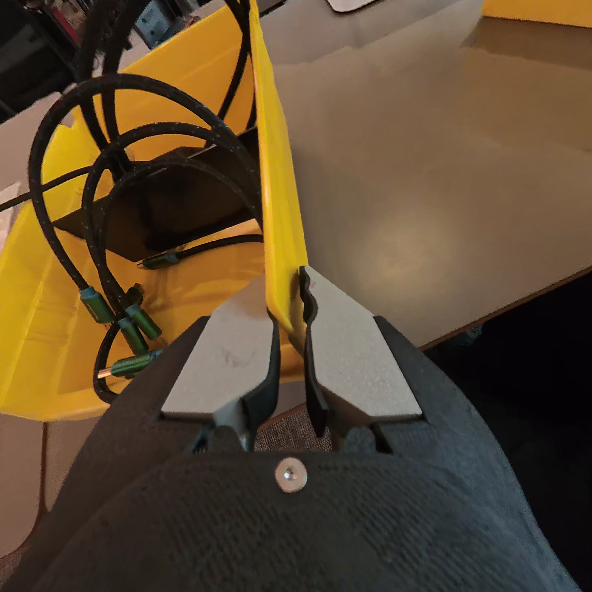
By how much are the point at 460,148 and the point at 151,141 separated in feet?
1.050

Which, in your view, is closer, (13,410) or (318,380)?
(318,380)

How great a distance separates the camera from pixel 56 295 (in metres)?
0.200

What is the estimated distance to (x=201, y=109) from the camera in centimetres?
14.0

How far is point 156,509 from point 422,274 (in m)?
0.212

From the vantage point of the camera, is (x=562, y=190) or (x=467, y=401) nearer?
(x=467, y=401)

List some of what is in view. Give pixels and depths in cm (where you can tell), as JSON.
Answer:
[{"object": "yellow bin", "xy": [279, 214]}, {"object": "brown worktop", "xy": [438, 180], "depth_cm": 23.6}]

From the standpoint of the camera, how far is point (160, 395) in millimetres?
68

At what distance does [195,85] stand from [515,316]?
0.458m

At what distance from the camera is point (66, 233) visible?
0.217m

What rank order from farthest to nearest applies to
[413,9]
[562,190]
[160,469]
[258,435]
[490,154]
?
1. [258,435]
2. [413,9]
3. [490,154]
4. [562,190]
5. [160,469]

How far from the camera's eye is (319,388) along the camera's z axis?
0.071 m

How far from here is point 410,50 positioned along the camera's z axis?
0.310 metres

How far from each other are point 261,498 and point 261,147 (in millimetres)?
135

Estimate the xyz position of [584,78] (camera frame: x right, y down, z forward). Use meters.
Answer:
(0.259, -0.196, 0.236)

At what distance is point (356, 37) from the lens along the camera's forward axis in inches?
13.69

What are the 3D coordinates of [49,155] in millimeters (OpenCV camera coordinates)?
(-208, -119, 218)

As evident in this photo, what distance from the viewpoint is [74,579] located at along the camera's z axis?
0.128 ft
